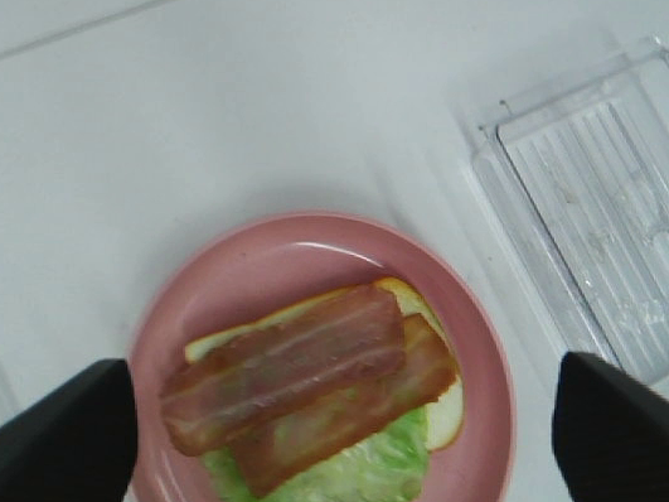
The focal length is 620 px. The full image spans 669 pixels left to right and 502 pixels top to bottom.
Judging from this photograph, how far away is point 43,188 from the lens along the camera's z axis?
0.348 metres

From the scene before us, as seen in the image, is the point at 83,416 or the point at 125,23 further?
the point at 125,23

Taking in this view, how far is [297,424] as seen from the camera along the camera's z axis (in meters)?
0.321

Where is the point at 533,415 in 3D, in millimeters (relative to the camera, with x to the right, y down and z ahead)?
(120, 99, 376)

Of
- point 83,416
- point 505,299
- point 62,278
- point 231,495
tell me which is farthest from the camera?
point 505,299

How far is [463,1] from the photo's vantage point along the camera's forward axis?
409 mm

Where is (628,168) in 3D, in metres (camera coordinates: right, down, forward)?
(0.195, -0.055, 0.411)

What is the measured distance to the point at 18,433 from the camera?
0.090 meters

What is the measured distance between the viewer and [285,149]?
37.4 centimetres

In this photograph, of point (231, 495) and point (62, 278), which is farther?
point (62, 278)

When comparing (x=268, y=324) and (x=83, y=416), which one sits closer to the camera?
(x=83, y=416)

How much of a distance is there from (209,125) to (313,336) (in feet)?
0.462

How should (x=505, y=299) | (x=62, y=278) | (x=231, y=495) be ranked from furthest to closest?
(x=505, y=299) → (x=62, y=278) → (x=231, y=495)

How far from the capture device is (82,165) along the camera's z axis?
35.3 centimetres

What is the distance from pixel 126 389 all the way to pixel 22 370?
255 mm

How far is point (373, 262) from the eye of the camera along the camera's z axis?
0.360 m

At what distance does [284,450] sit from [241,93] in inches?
8.08

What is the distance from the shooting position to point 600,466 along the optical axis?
0.103 metres

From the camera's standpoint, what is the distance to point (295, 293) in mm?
357

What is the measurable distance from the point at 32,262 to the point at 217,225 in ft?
0.327

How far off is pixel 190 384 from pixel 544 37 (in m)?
0.316

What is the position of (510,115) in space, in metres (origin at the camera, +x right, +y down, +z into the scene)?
(0.115, -0.088, 0.402)

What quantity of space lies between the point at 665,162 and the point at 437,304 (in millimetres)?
195
